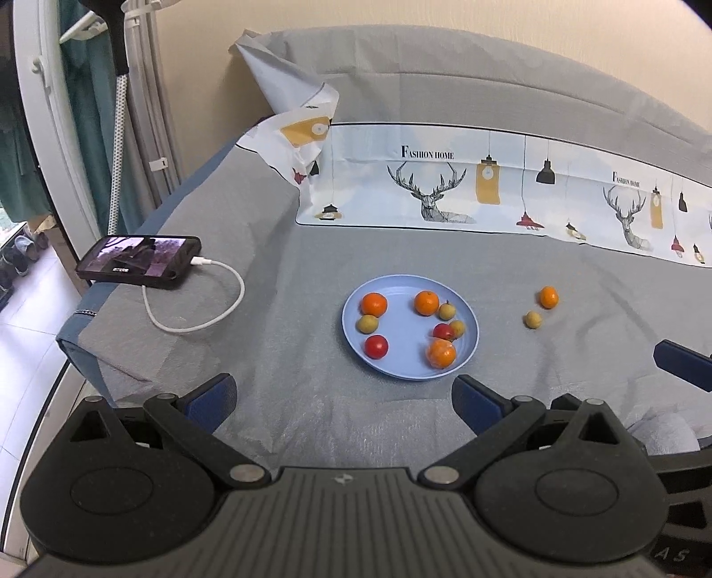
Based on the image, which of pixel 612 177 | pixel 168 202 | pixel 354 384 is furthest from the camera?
pixel 612 177

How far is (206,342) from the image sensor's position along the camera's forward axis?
31.3 centimetres

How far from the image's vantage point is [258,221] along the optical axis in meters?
0.471

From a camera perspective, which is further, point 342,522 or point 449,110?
point 449,110

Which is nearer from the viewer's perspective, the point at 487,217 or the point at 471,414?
the point at 471,414

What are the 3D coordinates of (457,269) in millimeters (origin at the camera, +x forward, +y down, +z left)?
(584, -51, -203)

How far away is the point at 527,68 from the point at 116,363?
0.944 meters

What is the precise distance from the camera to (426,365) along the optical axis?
428mm

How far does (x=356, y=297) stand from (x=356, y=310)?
0.78 inches

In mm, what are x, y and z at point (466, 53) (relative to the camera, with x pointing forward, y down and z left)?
(576, -564, -277)

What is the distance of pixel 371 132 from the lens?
701 mm

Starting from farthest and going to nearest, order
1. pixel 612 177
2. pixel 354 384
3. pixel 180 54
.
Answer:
1. pixel 180 54
2. pixel 612 177
3. pixel 354 384

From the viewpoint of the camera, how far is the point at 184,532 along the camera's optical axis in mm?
40

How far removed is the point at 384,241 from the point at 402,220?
93mm

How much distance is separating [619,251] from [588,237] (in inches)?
3.94

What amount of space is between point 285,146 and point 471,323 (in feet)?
1.643

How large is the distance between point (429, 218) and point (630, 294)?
0.497 m

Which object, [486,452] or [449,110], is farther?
[449,110]

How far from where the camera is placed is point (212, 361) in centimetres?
31.9

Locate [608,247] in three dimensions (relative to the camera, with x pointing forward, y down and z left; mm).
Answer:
(643, -127, -668)

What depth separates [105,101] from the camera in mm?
541

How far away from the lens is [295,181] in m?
0.649

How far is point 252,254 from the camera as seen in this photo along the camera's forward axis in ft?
1.421
